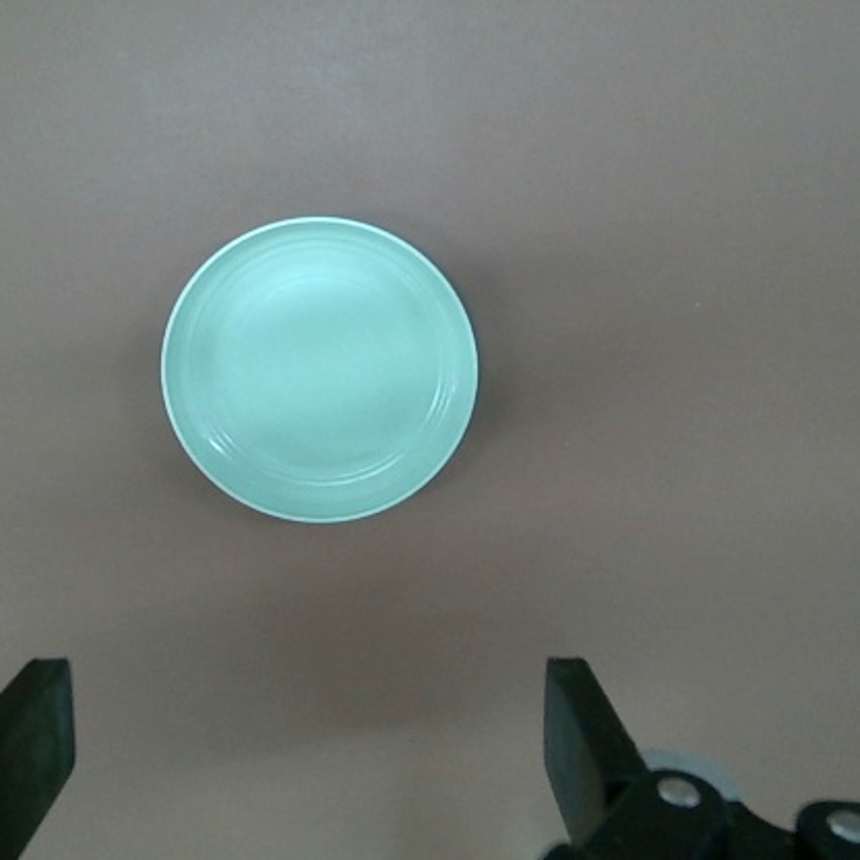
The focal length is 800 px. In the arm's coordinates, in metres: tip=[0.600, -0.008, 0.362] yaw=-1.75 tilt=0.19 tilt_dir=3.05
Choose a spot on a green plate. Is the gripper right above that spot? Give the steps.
Green plate: pixel (321, 373)
Going straight down, the gripper lands at: (334, 315)
Offset right in the picture ≈ -0.010 m
Offset up in the picture ≈ -0.037 m
Picture right, in the arm's axes = (cos(yaw), sin(yaw)) = (cos(-1.75), sin(-1.75)) = (-0.178, -0.984)
Picture up, in the arm's axes = (-sin(yaw), cos(yaw)) = (0.984, -0.178)
Move = offset right * picture right + offset up * picture up = -0.010 * (-0.178, -0.984) + (-0.037) * (0.984, -0.178) = (-0.035, 0.016) m
Goal = tip + move = (0.600, -0.008) + (-0.035, 0.016) = (0.565, 0.008) m
Length of the move = sqrt((-0.035)^2 + 0.016^2) = 0.038 m
Lined up (within 0.02 m)? 0.038 >= 0.02, so no
